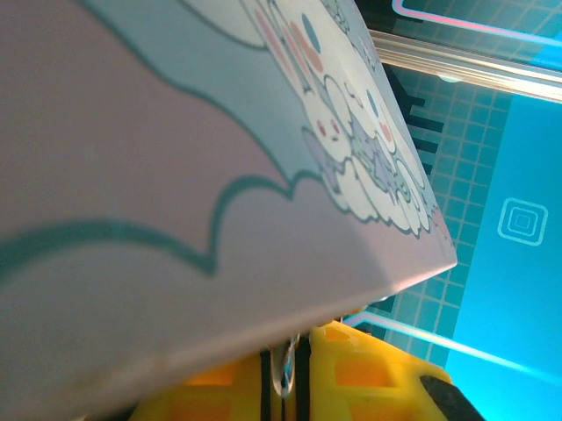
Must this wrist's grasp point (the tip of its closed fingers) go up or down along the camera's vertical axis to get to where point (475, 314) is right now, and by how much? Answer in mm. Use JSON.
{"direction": "down", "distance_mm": 149}

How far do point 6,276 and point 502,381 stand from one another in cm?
73.1

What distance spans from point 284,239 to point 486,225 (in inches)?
26.32

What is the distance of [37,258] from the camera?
3.3 centimetres

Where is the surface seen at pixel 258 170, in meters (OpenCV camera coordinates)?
(-0.004, -0.007, 0.061)

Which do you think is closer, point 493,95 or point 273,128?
point 273,128

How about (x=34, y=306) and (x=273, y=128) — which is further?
(x=273, y=128)

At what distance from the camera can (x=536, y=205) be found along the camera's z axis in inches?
24.04

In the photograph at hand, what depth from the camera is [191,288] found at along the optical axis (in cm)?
4.4

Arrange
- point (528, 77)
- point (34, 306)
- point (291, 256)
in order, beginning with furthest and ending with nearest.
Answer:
point (528, 77) → point (291, 256) → point (34, 306)

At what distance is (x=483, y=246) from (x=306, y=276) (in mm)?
658

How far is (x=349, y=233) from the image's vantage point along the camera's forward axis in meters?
0.081

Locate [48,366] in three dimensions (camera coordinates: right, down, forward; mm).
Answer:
(-22, 15, 32)

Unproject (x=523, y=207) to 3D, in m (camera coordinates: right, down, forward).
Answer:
(0.440, -0.005, 0.612)

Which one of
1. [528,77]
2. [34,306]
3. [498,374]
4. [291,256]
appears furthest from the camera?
[528,77]

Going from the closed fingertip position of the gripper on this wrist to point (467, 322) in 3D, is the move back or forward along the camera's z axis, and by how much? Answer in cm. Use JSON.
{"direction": "forward", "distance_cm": 50.0}

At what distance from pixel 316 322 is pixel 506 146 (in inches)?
28.23

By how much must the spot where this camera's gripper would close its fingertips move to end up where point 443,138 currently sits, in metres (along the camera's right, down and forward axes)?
(0.308, -0.171, 0.555)

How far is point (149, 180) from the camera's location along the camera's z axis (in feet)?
0.145

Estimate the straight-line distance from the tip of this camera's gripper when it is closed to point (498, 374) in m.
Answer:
0.655

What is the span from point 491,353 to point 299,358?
661 millimetres

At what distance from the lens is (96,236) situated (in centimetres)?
3.7

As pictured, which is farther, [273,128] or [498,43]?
[498,43]

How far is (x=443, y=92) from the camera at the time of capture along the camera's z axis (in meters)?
0.659

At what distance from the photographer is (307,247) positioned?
0.065 metres

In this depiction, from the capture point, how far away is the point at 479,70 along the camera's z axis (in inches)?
25.14

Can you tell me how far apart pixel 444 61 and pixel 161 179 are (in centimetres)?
73.9
